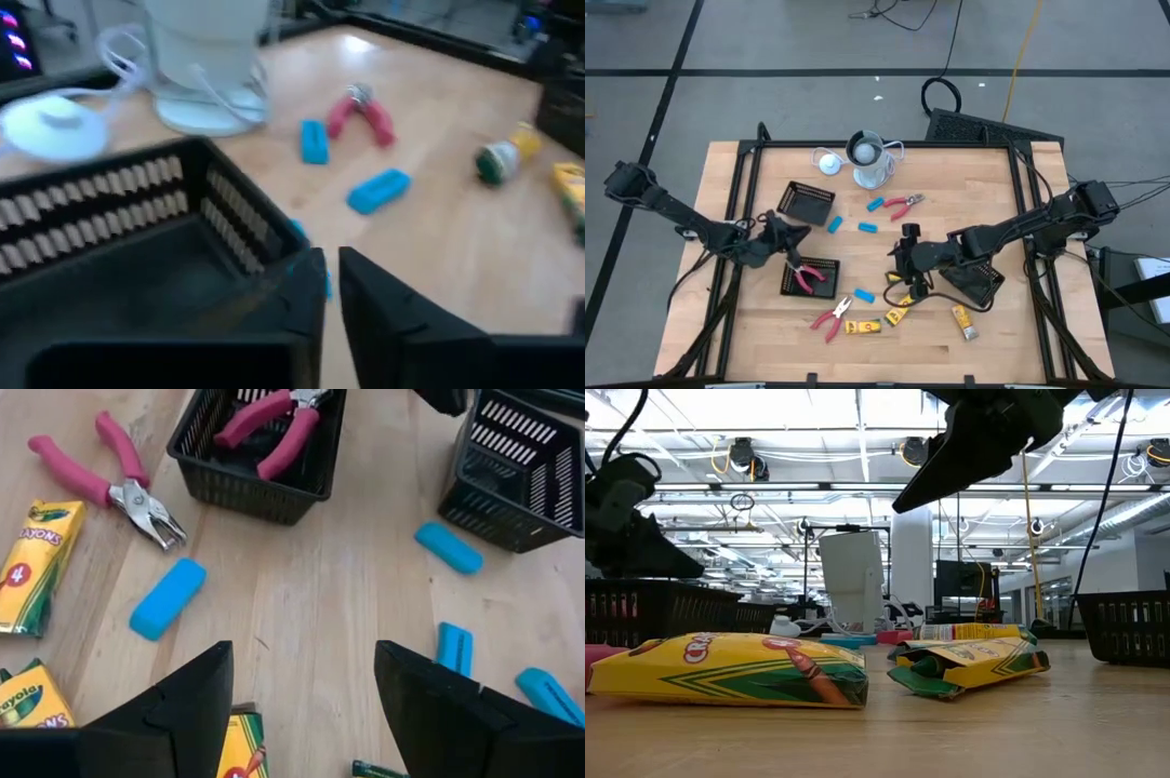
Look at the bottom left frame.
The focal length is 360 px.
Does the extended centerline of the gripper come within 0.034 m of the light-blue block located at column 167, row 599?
No.
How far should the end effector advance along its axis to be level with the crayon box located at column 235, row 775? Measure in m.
About 0.049 m.
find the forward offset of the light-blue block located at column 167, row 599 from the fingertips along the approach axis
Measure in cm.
About 12.1 cm.
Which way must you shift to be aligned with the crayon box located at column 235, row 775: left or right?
Left.
